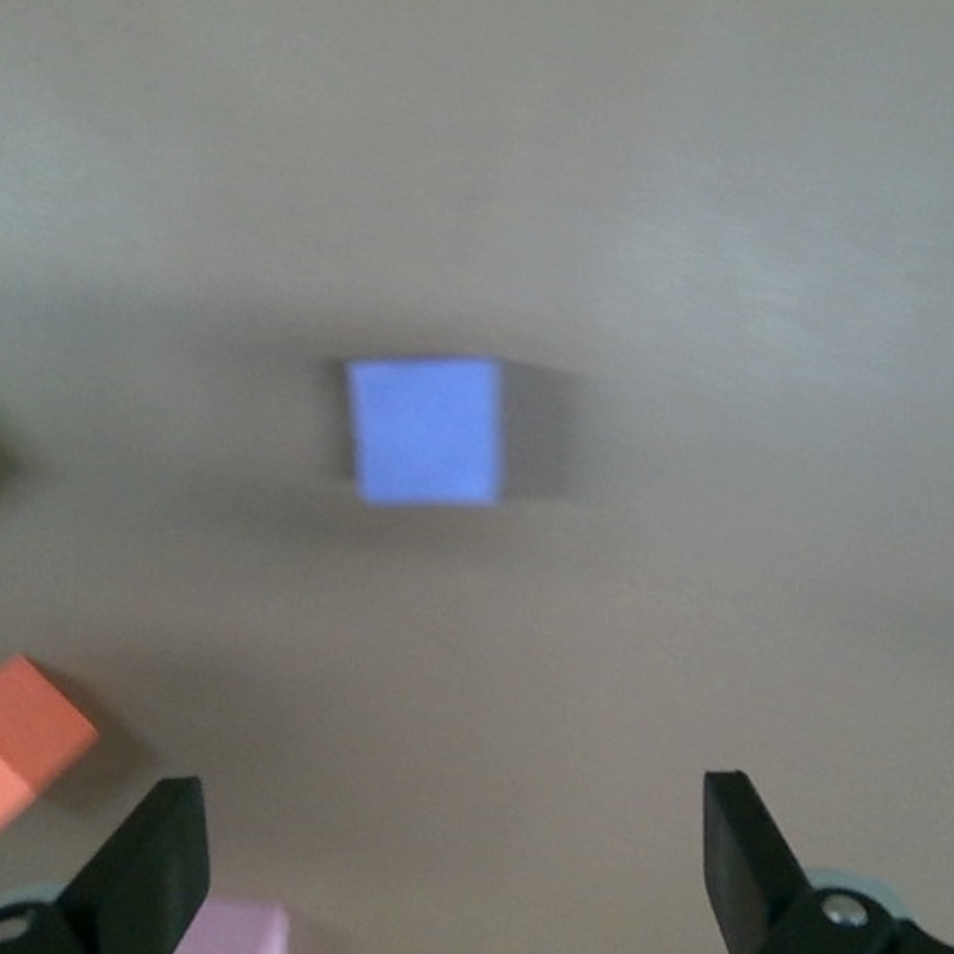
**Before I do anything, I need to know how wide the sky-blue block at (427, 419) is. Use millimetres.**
64

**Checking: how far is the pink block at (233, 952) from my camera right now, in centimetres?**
44.8

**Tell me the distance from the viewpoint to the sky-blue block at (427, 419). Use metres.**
0.367

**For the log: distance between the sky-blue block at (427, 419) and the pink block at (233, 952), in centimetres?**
31.2

